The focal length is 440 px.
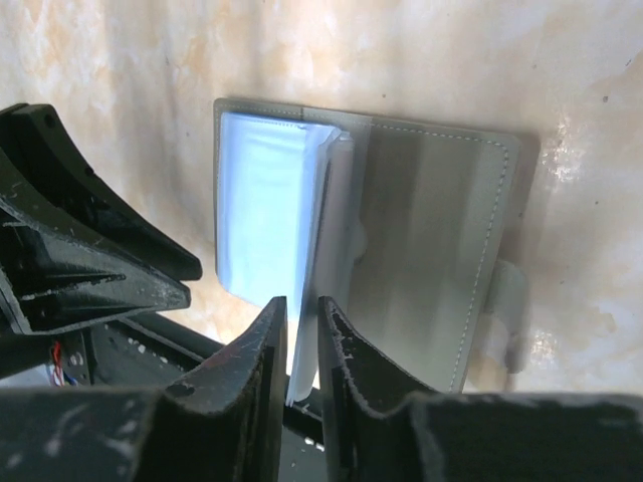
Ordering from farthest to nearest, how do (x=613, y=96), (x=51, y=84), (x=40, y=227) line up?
(x=51, y=84), (x=40, y=227), (x=613, y=96)

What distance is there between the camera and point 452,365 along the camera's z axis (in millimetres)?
179

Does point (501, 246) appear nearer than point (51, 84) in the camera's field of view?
Yes

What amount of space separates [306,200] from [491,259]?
0.260 feet

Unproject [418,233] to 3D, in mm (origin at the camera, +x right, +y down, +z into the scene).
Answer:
(39, -3, 178)

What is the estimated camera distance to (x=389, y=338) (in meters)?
0.192

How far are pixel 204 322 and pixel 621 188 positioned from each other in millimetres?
245

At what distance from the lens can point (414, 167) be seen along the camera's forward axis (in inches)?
6.80

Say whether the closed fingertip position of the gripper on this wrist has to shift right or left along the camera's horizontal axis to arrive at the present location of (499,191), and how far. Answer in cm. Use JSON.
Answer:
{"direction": "right", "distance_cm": 7.0}

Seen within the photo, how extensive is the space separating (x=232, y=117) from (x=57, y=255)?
4.27 inches

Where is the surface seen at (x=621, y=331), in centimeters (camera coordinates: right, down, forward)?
(9.6, 2.9, 13.9)

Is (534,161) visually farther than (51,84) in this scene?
No

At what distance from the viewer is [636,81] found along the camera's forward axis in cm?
12.5

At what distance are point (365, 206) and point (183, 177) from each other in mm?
138

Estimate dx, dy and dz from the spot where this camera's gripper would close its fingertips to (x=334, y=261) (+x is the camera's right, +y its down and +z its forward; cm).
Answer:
(1.2, -1.3, 2.8)

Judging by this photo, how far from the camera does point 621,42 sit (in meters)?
0.125

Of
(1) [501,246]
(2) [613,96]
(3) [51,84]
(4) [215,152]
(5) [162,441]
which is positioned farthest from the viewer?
(3) [51,84]

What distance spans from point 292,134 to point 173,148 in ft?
0.393

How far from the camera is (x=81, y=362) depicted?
427 mm

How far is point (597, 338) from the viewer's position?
0.144m

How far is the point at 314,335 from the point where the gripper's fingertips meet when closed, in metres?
0.022

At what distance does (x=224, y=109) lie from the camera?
0.236 meters

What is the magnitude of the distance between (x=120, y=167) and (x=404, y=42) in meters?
0.242

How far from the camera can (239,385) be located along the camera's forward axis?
74 mm

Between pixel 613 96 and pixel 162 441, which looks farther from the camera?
pixel 613 96

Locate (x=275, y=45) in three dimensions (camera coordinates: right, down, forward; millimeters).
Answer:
(-22, -93, 205)

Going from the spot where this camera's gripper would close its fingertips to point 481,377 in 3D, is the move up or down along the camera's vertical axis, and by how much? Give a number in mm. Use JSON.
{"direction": "down", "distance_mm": 33}
